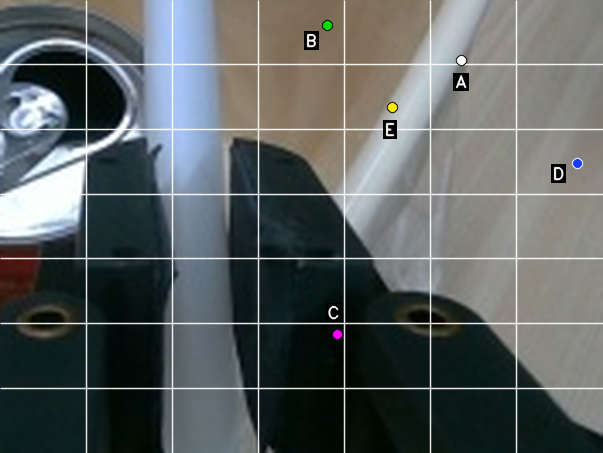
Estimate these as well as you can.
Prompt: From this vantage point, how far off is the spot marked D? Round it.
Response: The spot marked D sits about 34 cm away.

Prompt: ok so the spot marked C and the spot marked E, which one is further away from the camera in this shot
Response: Looks like the spot marked E.

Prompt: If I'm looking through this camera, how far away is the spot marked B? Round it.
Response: Close to 23 cm.

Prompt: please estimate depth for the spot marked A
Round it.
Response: Around 16 cm.

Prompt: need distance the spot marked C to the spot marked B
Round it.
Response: Somewhere around 17 cm.

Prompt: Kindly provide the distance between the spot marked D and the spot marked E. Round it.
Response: Approximately 21 cm.

